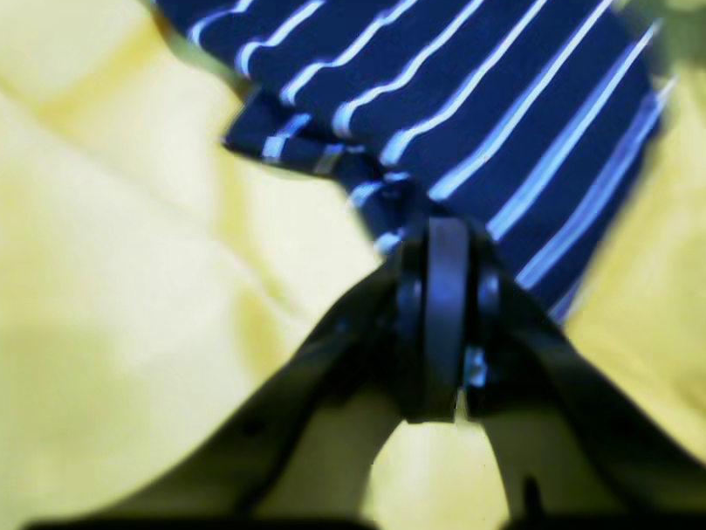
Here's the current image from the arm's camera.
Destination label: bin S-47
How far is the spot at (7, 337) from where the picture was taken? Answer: 7.2 inches
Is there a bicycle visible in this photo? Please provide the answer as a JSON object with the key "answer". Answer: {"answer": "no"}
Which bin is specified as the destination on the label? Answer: Bin S-47
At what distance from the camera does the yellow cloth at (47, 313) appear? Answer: 7.3 inches
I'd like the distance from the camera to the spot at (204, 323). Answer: 7.7 inches
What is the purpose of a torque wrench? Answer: A torque wrench is used to tighten a fastener to a specified torque.
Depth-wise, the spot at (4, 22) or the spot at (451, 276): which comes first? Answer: the spot at (451, 276)
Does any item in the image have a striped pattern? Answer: Yes, it does.
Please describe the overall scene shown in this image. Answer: A dark blue fabric item with light stripes lies on a pale yellow, softly creased surface. The dark fingers of a gripper extend from the bottom of the image towards the fabric. The image is somewhat blurry.
